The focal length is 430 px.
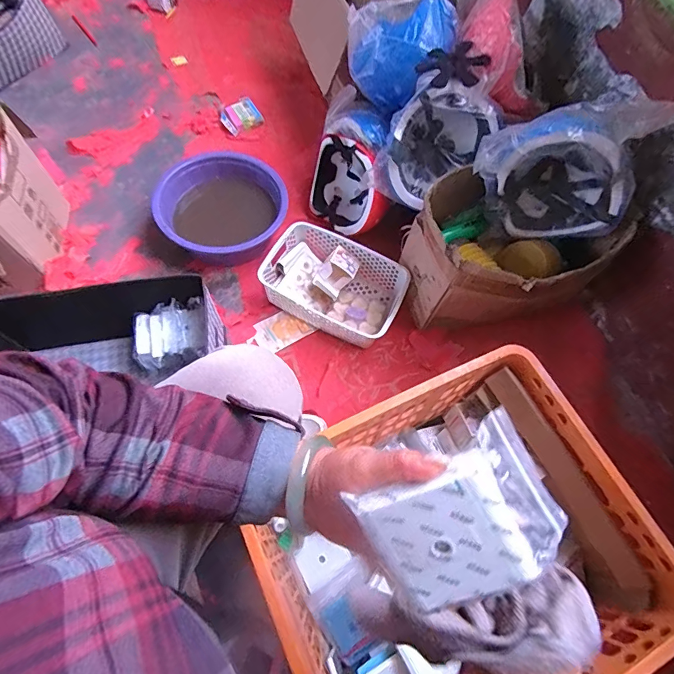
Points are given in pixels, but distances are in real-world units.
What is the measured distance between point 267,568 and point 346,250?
0.665 meters

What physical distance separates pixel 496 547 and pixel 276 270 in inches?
30.75

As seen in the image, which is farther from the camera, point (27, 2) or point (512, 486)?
point (27, 2)

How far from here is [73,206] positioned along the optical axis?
1.094m

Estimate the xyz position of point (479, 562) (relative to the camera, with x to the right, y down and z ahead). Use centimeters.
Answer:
(9.0, 14.1, 26.6)

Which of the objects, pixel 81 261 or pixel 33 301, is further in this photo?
pixel 81 261

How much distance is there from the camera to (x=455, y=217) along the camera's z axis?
0.891 meters

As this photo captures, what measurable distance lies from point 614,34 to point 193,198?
900 mm

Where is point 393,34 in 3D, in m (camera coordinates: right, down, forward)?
(0.106, -0.565, 0.798)

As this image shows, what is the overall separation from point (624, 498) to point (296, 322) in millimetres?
660

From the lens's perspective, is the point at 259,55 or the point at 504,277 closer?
the point at 504,277

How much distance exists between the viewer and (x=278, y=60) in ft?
4.182

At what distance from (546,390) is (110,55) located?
64.31 inches

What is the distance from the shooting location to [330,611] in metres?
0.661

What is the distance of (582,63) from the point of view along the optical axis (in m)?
0.828

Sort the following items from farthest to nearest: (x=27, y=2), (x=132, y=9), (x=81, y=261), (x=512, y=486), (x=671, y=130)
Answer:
(x=132, y=9), (x=27, y=2), (x=81, y=261), (x=671, y=130), (x=512, y=486)

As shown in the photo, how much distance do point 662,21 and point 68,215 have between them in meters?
1.251

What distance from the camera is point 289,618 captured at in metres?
0.492

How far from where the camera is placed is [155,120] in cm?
119.4

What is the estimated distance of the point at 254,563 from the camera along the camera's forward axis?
488mm

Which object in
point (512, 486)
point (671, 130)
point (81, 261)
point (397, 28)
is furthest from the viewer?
point (81, 261)

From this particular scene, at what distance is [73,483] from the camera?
0.954 ft

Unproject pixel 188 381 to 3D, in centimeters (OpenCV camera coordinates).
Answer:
(-13.9, 4.2, 39.8)
